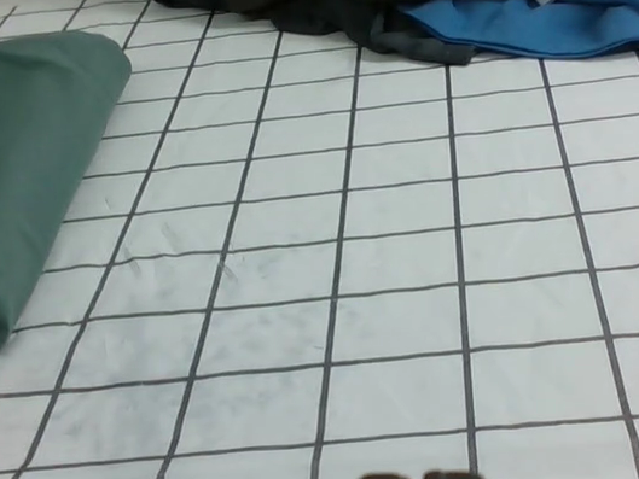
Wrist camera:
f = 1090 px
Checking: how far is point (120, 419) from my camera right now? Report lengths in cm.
about 38.3 cm

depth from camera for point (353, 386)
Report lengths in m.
about 0.373 m

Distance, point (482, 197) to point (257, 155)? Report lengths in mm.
about 127 mm

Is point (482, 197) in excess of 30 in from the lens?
no

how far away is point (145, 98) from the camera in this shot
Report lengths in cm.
about 62.9 cm

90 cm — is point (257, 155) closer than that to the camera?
yes

